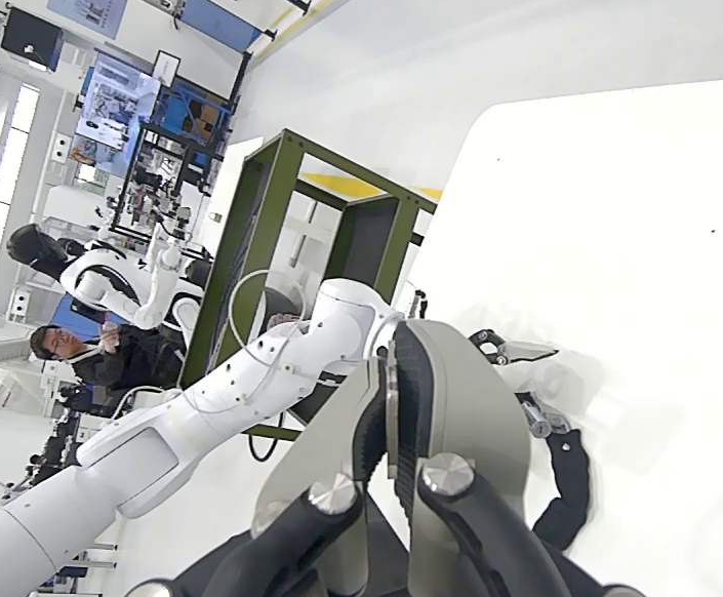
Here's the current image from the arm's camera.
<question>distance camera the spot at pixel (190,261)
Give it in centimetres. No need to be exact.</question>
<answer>237 cm</answer>
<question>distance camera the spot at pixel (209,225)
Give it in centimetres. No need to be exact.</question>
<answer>235 cm</answer>
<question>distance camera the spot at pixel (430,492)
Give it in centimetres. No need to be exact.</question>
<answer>8 cm</answer>
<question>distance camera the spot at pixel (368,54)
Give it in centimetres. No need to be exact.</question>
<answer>314 cm</answer>
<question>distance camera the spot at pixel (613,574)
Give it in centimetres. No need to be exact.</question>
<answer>37 cm</answer>
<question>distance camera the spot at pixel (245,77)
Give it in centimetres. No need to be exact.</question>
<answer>524 cm</answer>
